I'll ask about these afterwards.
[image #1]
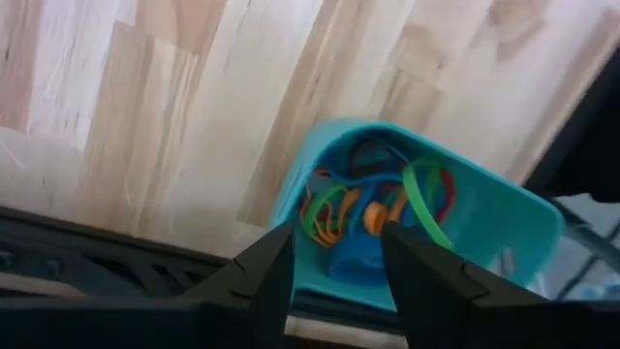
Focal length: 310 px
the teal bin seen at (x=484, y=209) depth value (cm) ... 20.5
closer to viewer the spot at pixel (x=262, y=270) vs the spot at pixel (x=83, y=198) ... spot at pixel (x=262, y=270)
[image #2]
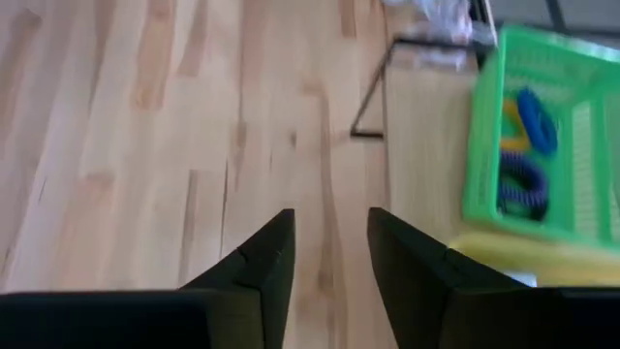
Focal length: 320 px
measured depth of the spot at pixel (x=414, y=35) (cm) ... 46.3
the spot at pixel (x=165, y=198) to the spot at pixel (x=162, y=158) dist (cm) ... 5.0
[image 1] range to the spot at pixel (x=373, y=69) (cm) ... 17.9
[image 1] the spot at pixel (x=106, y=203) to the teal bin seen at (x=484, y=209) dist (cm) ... 23.3
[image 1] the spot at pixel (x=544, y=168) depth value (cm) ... 23.2
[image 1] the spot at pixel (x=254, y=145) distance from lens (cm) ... 18.3
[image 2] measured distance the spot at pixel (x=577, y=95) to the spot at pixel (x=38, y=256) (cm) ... 54.9
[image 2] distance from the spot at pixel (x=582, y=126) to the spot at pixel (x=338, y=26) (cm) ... 33.3
